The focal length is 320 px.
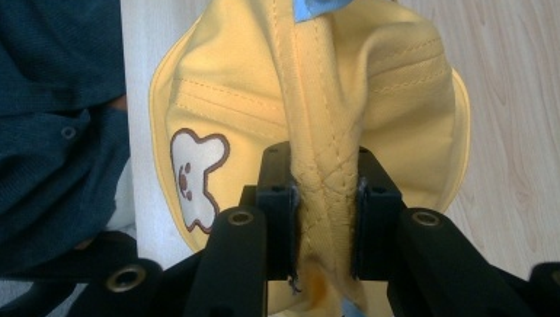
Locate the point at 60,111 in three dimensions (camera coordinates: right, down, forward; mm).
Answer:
(-228, -49, 328)

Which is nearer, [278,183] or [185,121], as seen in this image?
[278,183]

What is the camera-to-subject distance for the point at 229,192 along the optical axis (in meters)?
0.12

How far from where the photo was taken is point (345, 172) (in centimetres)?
8.5

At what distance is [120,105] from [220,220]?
1.191 ft

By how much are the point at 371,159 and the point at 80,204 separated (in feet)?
1.21

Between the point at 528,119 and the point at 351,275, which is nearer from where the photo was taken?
the point at 351,275

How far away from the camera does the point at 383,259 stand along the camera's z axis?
0.08 m

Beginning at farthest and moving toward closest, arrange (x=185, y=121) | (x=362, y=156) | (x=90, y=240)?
(x=90, y=240) → (x=185, y=121) → (x=362, y=156)

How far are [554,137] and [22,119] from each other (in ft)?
1.85

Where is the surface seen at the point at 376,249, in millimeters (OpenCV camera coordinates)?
(25, 24, 82)

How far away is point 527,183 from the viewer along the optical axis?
345 millimetres

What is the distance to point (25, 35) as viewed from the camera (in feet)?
1.09

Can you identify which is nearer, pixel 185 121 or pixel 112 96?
pixel 185 121

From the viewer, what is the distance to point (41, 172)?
325 millimetres

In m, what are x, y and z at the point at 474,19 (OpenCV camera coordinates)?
(0.228, -0.163, 0.364)

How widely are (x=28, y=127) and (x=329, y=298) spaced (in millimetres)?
340

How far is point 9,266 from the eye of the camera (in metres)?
0.38

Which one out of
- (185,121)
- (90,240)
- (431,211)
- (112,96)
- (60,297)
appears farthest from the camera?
(60,297)

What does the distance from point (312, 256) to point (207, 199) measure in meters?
0.06

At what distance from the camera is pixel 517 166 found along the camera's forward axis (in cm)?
34.7

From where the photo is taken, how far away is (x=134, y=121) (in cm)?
32.5

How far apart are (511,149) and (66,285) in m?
0.64
